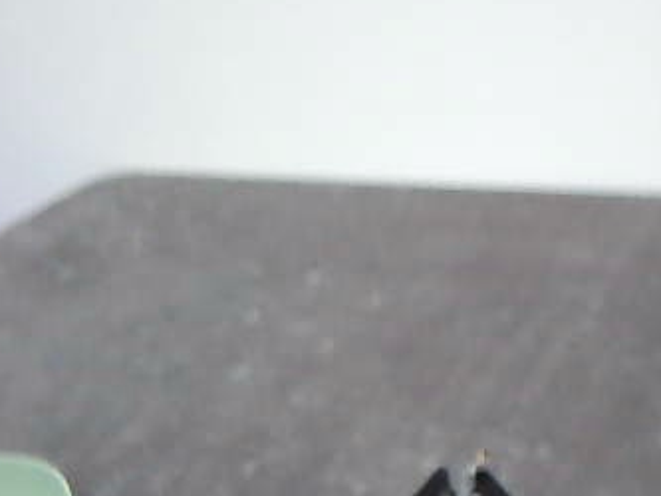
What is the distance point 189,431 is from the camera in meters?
0.619

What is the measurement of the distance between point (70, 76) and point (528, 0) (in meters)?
0.569

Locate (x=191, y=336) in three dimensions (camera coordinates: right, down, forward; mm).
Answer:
(-110, 72, 738)

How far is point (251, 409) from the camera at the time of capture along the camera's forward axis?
0.625 meters

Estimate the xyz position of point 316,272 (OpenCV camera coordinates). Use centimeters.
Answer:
(-1.2, 2.2, 79.2)

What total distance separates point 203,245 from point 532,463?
472 millimetres

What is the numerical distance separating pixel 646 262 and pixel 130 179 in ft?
2.142

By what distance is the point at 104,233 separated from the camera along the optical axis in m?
0.973

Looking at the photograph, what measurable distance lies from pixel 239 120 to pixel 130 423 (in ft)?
1.495

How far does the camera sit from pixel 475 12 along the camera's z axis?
0.815m

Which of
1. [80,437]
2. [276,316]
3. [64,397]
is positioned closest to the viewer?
[80,437]

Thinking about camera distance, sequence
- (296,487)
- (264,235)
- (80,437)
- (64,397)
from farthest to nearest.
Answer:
(264,235)
(64,397)
(80,437)
(296,487)

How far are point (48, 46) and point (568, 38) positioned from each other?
61.6cm

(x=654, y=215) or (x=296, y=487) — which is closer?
(x=296, y=487)

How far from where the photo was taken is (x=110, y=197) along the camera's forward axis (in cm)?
107.2

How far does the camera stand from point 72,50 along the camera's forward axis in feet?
3.569

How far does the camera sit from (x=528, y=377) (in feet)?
1.924

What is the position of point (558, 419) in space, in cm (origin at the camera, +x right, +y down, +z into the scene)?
(14.2, 10.7, 54.0)

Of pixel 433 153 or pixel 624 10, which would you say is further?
pixel 433 153

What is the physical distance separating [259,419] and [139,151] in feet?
1.885

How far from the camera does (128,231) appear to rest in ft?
3.169

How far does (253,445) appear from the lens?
23.19 inches

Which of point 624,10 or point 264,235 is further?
point 264,235
